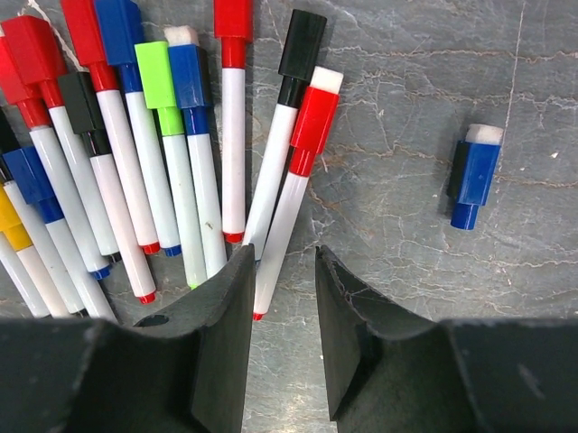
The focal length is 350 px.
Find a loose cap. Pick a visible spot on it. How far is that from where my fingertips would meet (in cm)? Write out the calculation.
Where the fingertips would meet: at (284, 257), depth ≈ 14.9 cm
Loose cap: at (474, 175), depth ≈ 13.3 cm
Ahead = object depth − fingertip depth = 13.3 − 14.9 = -1.6 cm
Right of the fingertips ≈ 7.2 cm
Down from the fingertips ≈ -3.3 cm
Distance = √(ahead² + right² + down²) = √((-1.6)² + 7.2² + (-3.3)²) = 8.1 cm
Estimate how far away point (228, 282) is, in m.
0.101
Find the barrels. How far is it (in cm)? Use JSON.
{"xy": [233, 144], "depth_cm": 14.3}
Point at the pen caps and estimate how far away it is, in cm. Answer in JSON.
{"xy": [315, 117], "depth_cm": 13.4}
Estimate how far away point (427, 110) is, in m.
0.140
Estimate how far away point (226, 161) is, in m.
0.145
